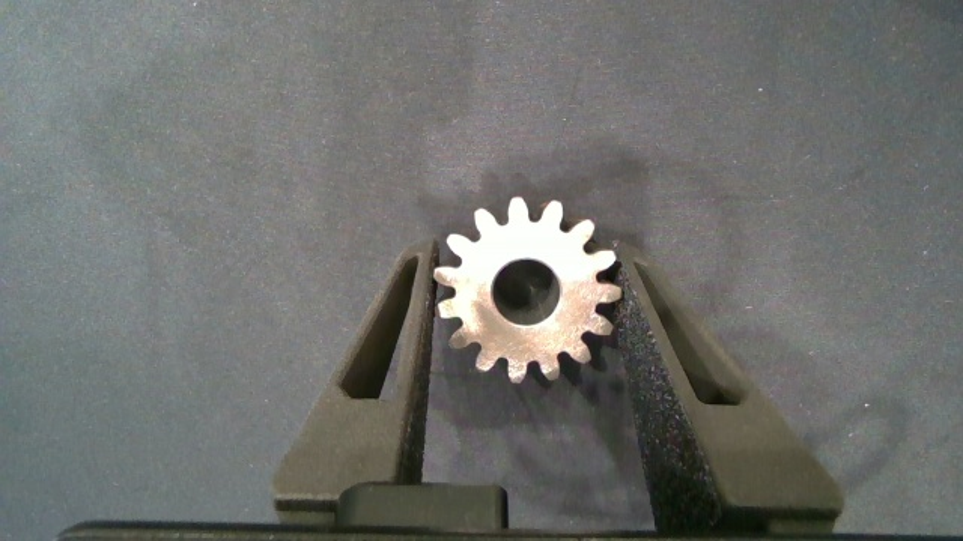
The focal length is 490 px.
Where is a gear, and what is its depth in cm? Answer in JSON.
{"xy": [530, 292], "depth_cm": 13.3}
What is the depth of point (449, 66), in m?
0.13
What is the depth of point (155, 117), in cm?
13.2
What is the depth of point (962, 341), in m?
0.14
